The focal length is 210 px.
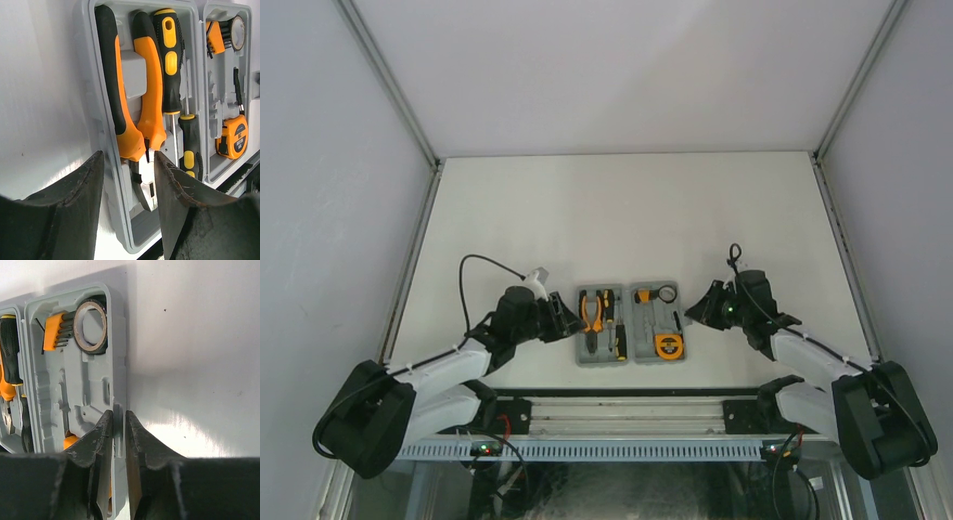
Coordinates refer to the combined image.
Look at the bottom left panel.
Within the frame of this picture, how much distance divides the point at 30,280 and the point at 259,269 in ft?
0.754

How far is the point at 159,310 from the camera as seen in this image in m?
0.149

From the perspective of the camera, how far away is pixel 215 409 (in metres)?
0.138

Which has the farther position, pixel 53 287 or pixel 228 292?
pixel 53 287

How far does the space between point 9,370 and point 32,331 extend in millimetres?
72

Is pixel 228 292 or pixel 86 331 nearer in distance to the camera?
pixel 228 292

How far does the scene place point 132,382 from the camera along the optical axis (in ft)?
0.573

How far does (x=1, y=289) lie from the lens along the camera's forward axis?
284 millimetres

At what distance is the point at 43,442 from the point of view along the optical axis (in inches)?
9.41

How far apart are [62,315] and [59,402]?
87mm

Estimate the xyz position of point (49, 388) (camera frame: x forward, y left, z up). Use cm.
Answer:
(23.1, 8.9, 0.2)

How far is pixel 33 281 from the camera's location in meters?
0.234

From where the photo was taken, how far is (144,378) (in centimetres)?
16.7

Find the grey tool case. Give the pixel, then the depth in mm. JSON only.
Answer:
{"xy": [63, 395], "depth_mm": 215}

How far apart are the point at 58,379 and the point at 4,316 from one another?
4.35 inches

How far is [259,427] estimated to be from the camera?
12.5cm

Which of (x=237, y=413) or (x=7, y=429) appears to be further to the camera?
(x=7, y=429)

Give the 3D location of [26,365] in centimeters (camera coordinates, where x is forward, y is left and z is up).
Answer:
(22.6, 11.3, 2.6)
